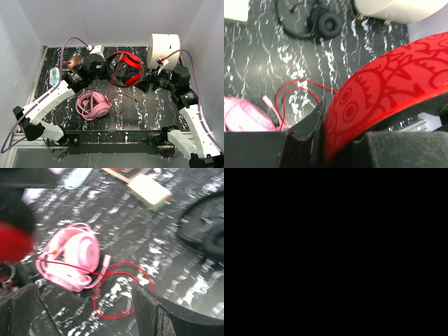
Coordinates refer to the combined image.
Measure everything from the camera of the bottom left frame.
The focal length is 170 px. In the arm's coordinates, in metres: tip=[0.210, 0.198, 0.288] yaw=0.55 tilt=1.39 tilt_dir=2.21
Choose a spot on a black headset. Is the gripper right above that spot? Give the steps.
Black headset: pixel (220, 236)
Where the gripper would land: (83, 286)
Gap right in the image ≈ 0.173 m
Gap up in the image ≈ 0.142 m
Image right, in the arm's axes = (cos(yaw), sin(yaw)) = (cos(0.55), sin(0.55)) = (0.853, 0.523)
Image up, in the arm's axes = (-sin(yaw), cos(yaw)) = (-0.523, 0.853)
Move = gap right × image right + gap up × image up = 0.173 × (0.853, 0.523) + 0.142 × (-0.523, 0.853) = (0.073, 0.212) m
Goal = tip + move = (0.210, 0.198) + (0.073, 0.212) = (0.283, 0.410) m
Distance to move = √(0.073² + 0.212²) = 0.224 m
Lined up (within 0.02 m)? 0.224 ≥ 0.02, so no
